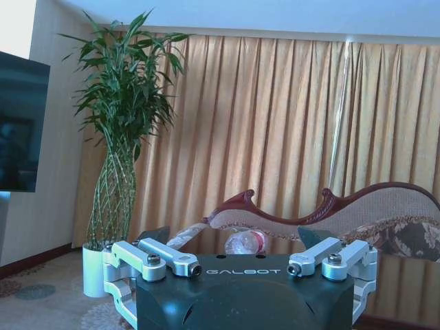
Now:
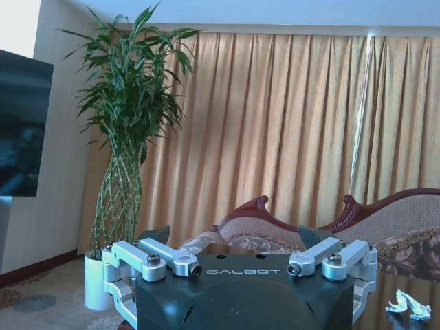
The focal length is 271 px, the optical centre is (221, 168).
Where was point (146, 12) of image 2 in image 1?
[140, 18]
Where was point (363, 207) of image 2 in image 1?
[339, 200]
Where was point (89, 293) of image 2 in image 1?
[87, 282]
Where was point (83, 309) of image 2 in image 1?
[82, 296]
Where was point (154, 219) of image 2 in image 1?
[146, 212]
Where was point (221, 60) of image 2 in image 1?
[210, 62]
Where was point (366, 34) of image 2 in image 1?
[345, 40]
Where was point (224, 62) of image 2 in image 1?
[213, 64]
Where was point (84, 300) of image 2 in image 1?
[83, 289]
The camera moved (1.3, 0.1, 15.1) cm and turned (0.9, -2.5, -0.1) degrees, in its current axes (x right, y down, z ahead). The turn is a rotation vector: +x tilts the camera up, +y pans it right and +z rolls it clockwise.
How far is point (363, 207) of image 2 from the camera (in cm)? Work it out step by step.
In image 1: (339, 200)
Lens distortion: small
Without the rotation = (339, 200) rotated by (-0.9, 2.5, 0.1) degrees = (354, 205)
Disparity in x = 354 - 363 = -9 px, too small to triangulate
Depth ≈ 176.9 cm
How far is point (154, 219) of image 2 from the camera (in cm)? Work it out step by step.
In image 1: (146, 212)
Lens distortion: small
Without the rotation = (146, 212) rotated by (-0.9, 2.5, 0.1) degrees = (158, 216)
Disparity in x = 158 - 154 = 4 px, too small to triangulate
Depth ≈ 251.4 cm
